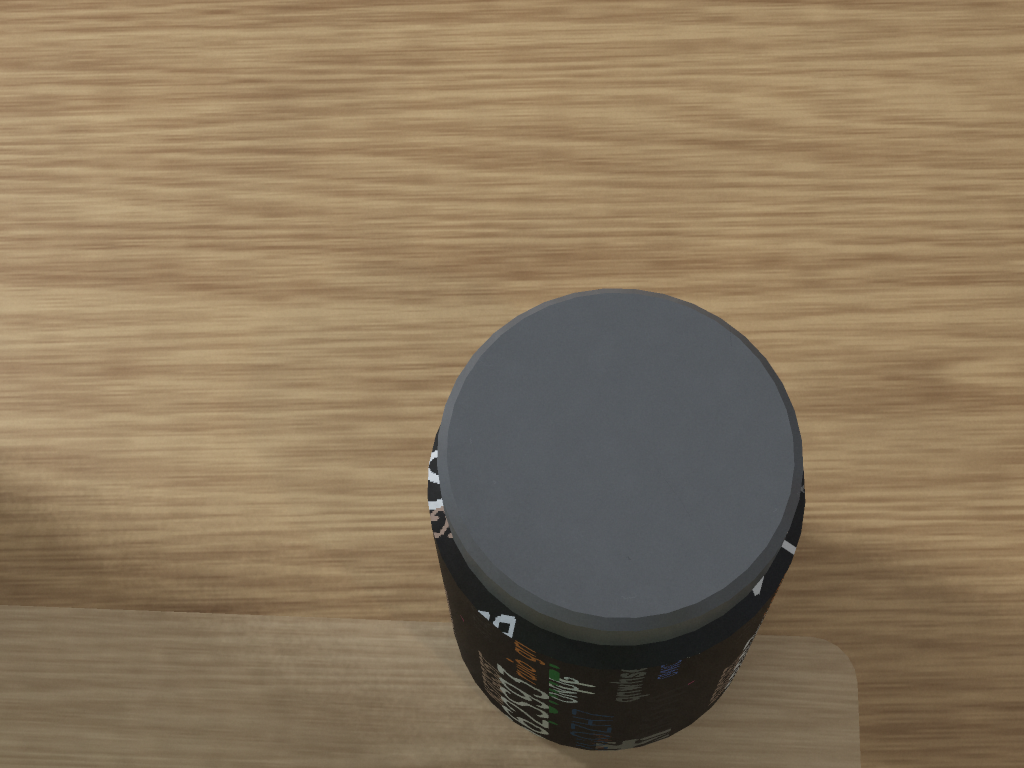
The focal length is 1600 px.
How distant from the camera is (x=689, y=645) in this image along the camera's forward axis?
30.9cm

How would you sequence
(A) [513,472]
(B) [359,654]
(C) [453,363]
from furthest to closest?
1. (C) [453,363]
2. (B) [359,654]
3. (A) [513,472]

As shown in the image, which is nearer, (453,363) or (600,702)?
(600,702)

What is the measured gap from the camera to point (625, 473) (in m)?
0.304

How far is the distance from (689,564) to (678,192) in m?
0.183

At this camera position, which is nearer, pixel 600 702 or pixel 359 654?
pixel 600 702

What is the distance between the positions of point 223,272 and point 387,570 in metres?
0.100

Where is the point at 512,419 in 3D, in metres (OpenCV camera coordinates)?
(0.000, 0.007, 0.309)

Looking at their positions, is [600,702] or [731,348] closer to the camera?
[731,348]

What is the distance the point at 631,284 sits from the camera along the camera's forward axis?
446mm

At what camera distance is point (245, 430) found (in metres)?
0.431

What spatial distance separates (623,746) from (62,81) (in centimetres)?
25.6

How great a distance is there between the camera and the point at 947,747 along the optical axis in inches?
15.52

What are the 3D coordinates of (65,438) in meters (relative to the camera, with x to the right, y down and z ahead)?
(-0.120, 0.015, 0.431)

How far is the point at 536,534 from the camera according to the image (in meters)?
0.299

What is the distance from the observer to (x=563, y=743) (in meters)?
0.388

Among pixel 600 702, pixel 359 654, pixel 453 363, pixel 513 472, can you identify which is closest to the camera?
pixel 513 472

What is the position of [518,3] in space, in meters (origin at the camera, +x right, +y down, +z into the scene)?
(0.002, -0.115, 0.483)

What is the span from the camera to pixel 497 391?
311 mm

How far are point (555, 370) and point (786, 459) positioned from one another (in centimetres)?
4.8

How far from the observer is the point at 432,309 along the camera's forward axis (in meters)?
0.444

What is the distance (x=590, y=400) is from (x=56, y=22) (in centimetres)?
25.8

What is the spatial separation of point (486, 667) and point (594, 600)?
72 mm
